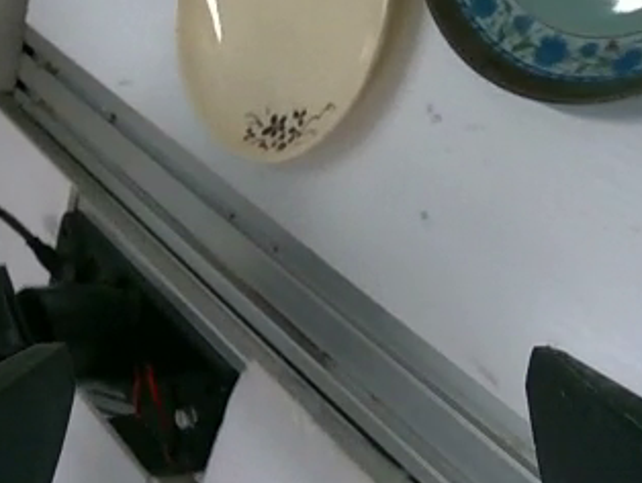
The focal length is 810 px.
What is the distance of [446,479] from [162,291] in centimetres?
20.7

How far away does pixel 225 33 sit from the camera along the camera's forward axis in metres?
0.417

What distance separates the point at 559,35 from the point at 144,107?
277 mm

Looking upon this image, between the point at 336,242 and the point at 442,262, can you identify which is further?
the point at 336,242

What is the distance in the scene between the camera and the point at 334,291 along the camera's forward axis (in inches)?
14.48

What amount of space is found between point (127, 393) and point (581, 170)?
0.305 meters

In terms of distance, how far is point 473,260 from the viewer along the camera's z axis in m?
0.307

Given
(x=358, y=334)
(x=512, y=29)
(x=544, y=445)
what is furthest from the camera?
(x=358, y=334)

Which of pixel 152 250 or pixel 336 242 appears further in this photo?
pixel 152 250

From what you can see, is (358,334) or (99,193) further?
(99,193)

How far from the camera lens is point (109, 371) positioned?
452 millimetres

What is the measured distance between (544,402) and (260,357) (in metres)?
0.272

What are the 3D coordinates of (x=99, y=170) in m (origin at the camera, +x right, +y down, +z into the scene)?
(-0.148, -0.047, 0.537)

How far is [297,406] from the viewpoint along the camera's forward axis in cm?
37.3

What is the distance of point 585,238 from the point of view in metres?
0.273

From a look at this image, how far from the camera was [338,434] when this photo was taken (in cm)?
36.1

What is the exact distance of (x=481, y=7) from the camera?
292mm

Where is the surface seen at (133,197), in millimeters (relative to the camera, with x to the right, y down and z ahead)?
(-117, -27, 503)

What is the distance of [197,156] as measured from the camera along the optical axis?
1.448 ft

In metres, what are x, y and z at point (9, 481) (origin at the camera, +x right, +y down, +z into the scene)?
(-0.048, 0.037, 0.122)

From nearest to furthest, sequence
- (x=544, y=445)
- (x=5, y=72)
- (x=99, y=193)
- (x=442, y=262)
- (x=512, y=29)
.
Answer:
(x=544, y=445) < (x=512, y=29) < (x=442, y=262) < (x=99, y=193) < (x=5, y=72)

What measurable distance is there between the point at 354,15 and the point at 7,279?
0.219 metres

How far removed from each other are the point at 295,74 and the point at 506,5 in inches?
4.67
